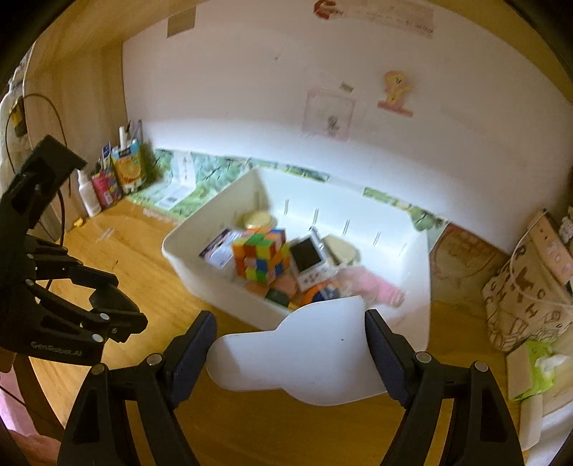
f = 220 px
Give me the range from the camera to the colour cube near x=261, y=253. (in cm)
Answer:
27 centimeters
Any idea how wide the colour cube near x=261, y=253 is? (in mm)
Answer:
74 millimeters
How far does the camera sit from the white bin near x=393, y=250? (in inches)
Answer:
14 inches
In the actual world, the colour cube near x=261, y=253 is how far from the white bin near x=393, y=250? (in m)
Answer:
0.24 meters
